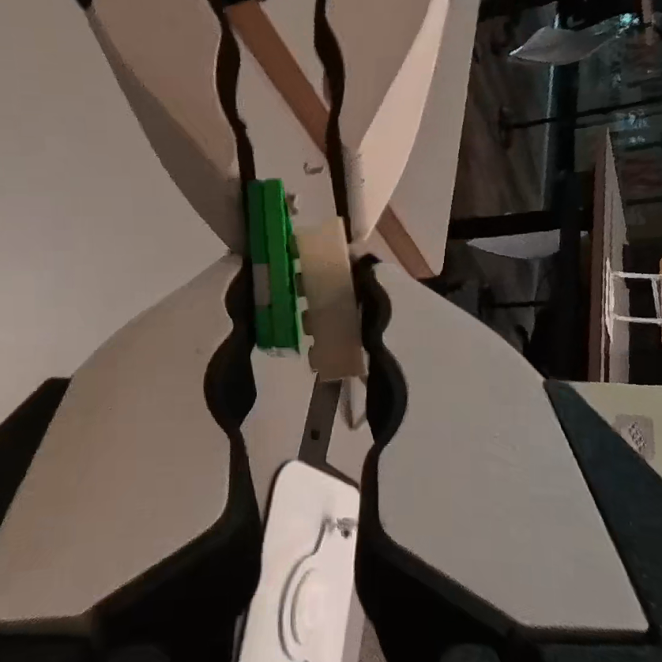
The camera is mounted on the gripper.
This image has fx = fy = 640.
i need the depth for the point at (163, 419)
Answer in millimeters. Maybe 86 millimeters.
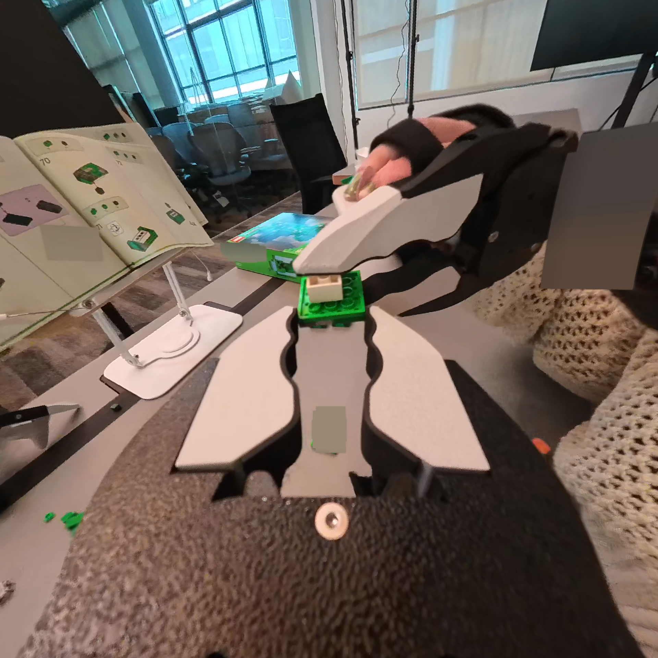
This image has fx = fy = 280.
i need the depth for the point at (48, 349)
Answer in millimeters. Maybe 1790 millimeters.
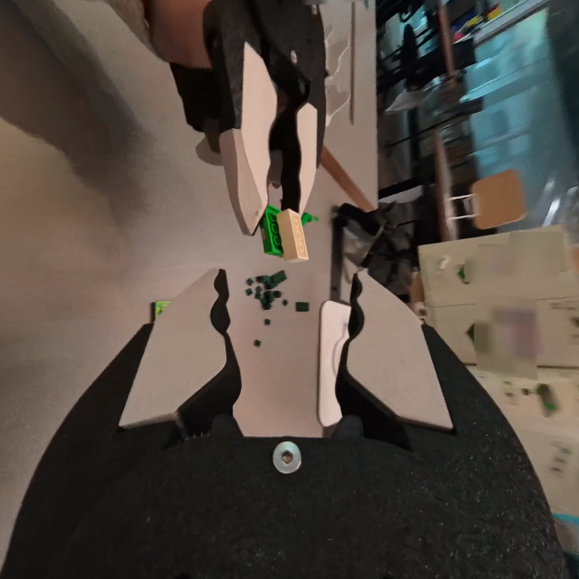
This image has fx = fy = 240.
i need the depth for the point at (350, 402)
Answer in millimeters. Maybe 72 millimeters.
